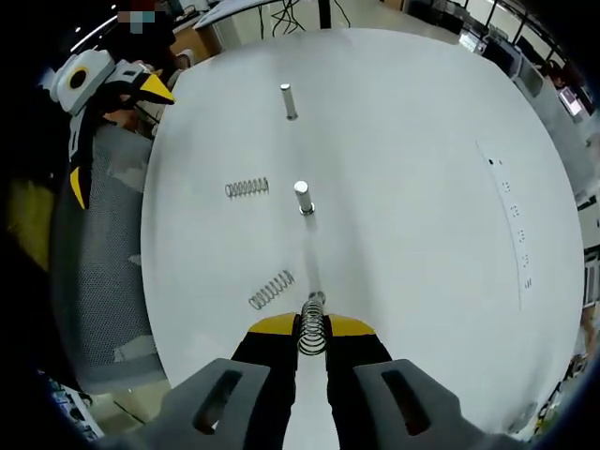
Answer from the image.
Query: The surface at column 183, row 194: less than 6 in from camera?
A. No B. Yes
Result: A. No
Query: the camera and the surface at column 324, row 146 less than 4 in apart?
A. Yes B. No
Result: B. No
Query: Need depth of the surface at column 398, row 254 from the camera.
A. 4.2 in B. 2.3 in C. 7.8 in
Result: C. 7.8 in
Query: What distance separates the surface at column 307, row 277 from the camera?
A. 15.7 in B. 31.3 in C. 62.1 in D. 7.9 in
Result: D. 7.9 in
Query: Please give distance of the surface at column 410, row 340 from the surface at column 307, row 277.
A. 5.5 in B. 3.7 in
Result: A. 5.5 in
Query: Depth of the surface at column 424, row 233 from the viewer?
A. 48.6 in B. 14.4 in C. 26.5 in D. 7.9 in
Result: D. 7.9 in
